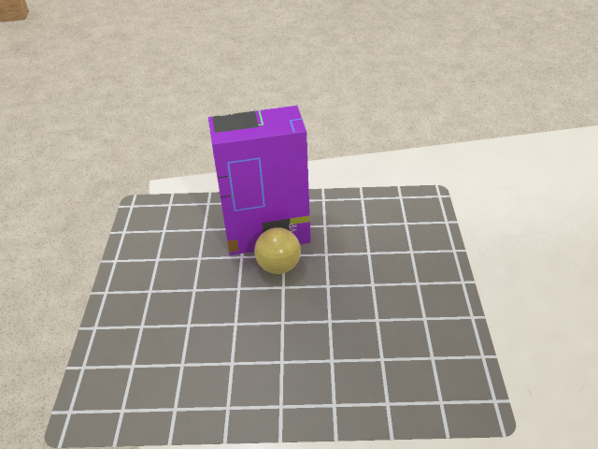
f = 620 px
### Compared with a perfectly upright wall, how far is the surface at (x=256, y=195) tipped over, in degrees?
0

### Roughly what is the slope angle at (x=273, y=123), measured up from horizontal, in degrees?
0

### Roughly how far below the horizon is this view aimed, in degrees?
42

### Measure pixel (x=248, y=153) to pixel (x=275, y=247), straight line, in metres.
0.116

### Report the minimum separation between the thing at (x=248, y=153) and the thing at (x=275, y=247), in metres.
0.005

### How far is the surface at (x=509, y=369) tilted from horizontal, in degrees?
0

